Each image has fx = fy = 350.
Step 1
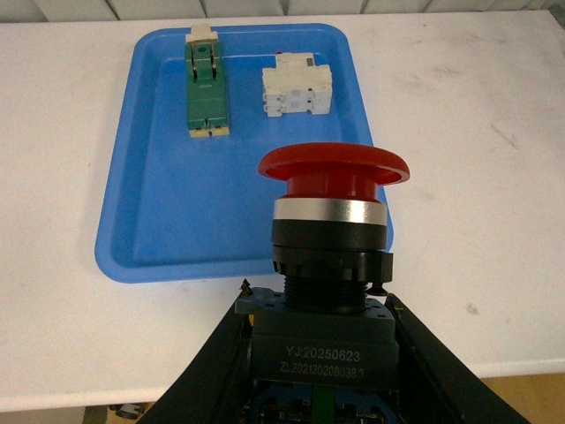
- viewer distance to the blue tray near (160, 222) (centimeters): 34.5
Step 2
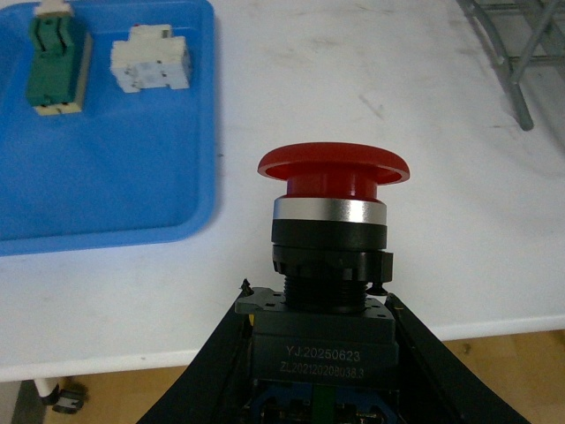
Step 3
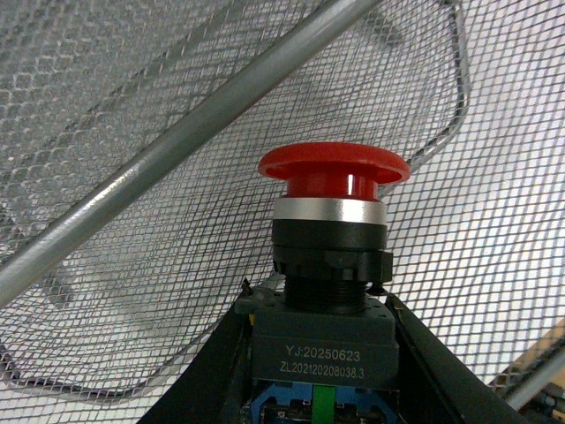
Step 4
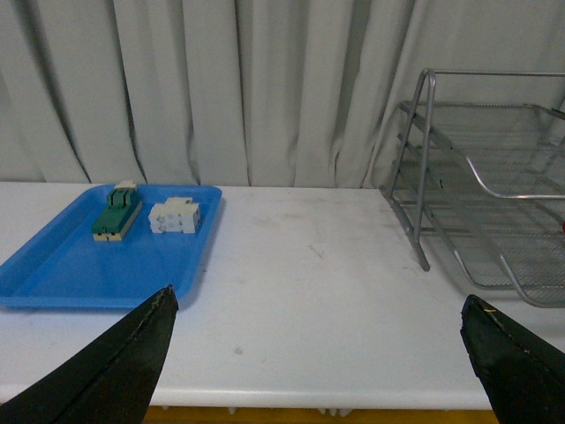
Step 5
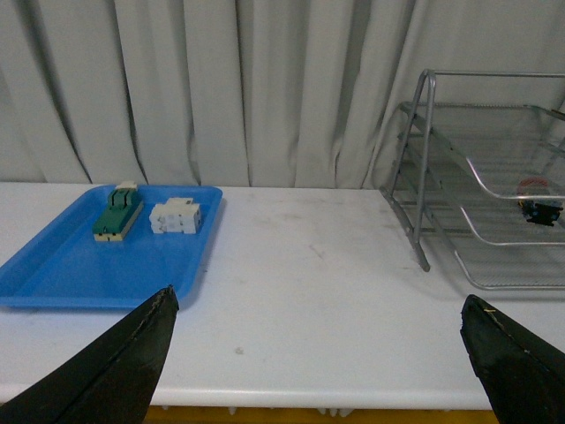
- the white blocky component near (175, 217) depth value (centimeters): 58.3
